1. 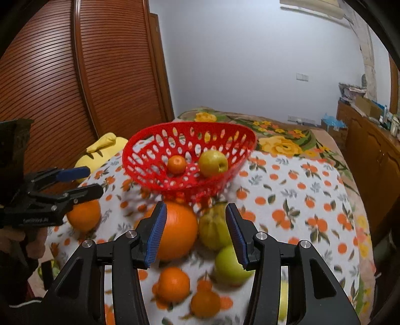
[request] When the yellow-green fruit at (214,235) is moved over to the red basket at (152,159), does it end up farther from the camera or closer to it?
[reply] farther
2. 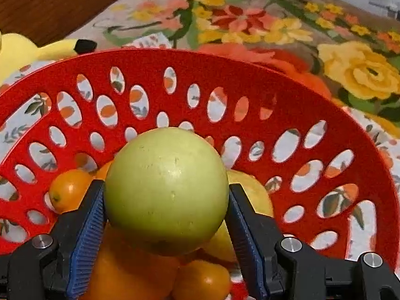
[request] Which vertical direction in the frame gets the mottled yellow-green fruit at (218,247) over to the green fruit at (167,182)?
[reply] up
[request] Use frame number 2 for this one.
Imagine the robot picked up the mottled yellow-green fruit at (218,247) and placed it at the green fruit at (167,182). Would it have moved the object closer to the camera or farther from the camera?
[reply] closer
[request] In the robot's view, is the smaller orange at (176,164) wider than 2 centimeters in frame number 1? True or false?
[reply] true
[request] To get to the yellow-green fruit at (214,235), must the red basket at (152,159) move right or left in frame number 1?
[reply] right
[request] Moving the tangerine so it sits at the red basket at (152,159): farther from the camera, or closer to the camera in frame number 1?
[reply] farther
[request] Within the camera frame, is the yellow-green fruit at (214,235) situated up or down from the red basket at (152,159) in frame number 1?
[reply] down
